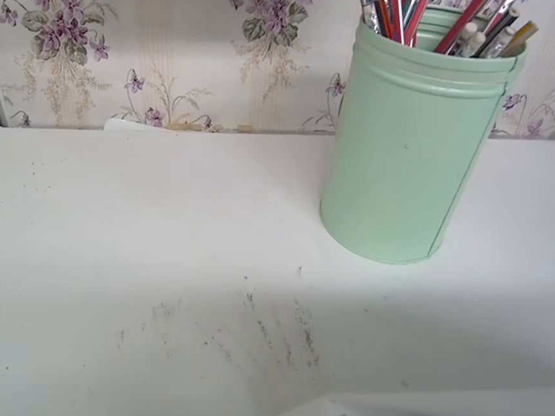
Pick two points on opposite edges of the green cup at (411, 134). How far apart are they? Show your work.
Real size ≈ 9.5 cm
Edges: (342, 102), (474, 163)
Apparent size = √((474 − 342)² + (163 − 102)²) = 145 px
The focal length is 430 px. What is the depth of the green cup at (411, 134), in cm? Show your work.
Depth = focal length × real size / apparent size = 430 × 9.5 / 145 = 28.2 cm
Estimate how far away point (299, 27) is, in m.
0.464
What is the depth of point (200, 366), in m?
0.272
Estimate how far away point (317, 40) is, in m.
0.472
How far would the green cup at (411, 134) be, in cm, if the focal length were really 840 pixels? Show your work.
Depth = focal length × real size / apparent size = 840 × 9.5 / 145 = 55.0 cm
